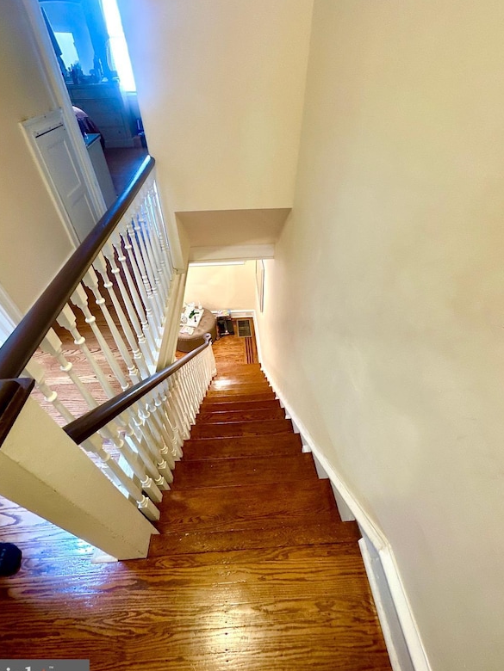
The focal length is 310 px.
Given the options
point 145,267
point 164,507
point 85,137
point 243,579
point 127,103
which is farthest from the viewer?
point 127,103

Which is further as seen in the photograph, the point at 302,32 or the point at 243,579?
the point at 302,32

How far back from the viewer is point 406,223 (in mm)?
764

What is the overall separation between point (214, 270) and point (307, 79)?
3.84 m

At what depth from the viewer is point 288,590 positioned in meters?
1.09

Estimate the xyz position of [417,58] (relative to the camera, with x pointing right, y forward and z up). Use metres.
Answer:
(0.37, 0.70, 0.62)

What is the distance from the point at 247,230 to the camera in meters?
2.98

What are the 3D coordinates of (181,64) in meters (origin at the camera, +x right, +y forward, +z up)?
(-0.39, 1.70, 1.50)

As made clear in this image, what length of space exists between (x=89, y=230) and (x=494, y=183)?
9.58 feet

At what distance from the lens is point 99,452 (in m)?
0.97

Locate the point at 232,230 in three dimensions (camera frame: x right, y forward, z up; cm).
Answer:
(-19, 294, 101)

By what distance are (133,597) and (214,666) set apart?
0.33 meters

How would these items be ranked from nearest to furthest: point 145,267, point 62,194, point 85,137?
point 145,267, point 62,194, point 85,137

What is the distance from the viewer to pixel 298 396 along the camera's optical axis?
7.62ft

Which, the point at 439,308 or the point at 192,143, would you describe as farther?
the point at 192,143

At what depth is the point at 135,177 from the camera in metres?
1.64

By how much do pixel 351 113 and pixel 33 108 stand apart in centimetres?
209

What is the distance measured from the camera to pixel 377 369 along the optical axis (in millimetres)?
948

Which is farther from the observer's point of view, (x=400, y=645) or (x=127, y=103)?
(x=127, y=103)

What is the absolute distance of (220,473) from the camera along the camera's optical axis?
162 cm

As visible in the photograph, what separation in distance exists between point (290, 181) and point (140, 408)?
72.1 inches

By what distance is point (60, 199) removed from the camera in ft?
7.31

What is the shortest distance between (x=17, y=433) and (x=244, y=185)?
2.14 m
